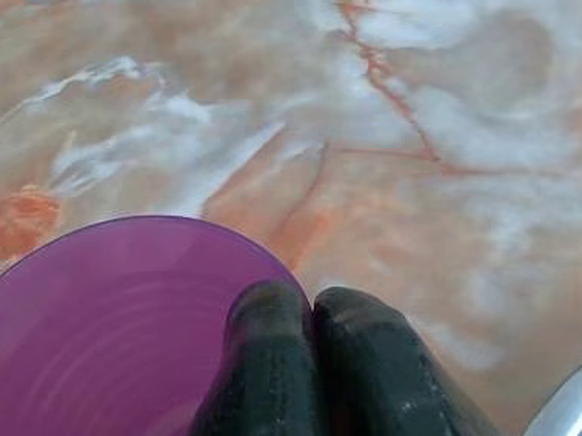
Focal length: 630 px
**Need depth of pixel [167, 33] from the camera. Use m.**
Roughly 0.340 m from the viewpoint.

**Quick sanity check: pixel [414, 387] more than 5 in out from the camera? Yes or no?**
No

